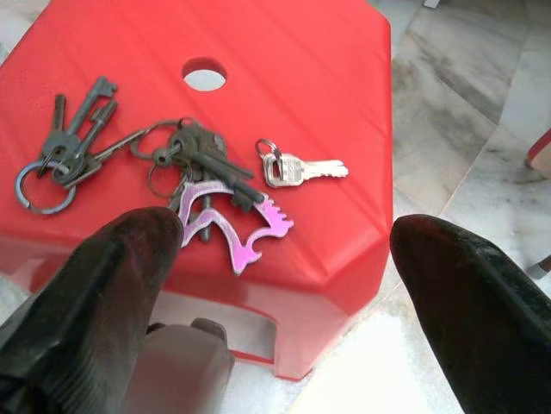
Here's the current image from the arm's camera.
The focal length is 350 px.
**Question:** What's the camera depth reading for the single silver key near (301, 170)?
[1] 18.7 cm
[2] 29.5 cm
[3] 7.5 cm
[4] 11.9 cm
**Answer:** [1]

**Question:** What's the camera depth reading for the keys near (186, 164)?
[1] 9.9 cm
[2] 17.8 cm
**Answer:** [2]

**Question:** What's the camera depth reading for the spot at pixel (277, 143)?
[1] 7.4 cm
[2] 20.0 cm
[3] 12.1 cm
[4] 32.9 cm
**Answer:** [2]

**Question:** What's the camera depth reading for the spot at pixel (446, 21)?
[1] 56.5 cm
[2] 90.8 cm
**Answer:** [2]

